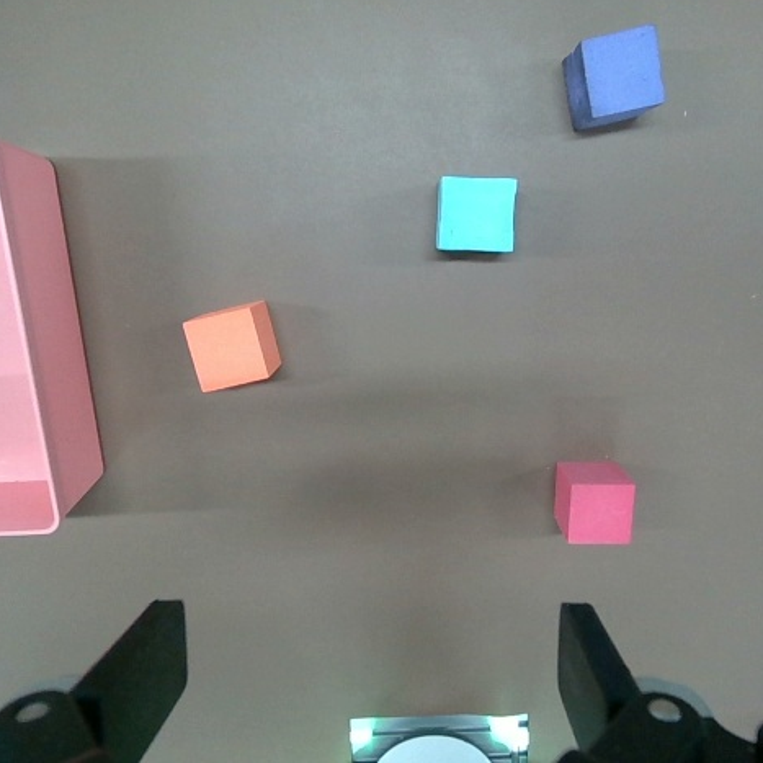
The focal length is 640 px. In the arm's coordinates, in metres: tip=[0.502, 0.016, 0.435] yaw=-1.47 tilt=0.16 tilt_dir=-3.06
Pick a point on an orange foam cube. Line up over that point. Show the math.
Orange foam cube: pixel (234, 347)
Spot straight below the gripper: (404, 328)
Error right in the image ≈ -0.144 m
Error up in the image ≈ -0.002 m
Image right, in the arm's axes = (cos(yaw), sin(yaw)) = (cos(-1.47), sin(-1.47)) = (0.101, -0.995)
Image up, in the arm's axes = (-sin(yaw), cos(yaw)) = (0.995, 0.101)
Move = error right × image right + error up × image up = -0.144 × (0.101, -0.995) + (-0.002) × (0.995, 0.101) = (-0.017, 0.143) m
Goal = tip + move = (0.502, 0.016) + (-0.017, 0.143) = (0.485, 0.159) m
Distance to move = √((-0.017)² + 0.143²) = 0.144 m
Lined up before moving (within 0.02 m)? 0.144 ≥ 0.02, so no
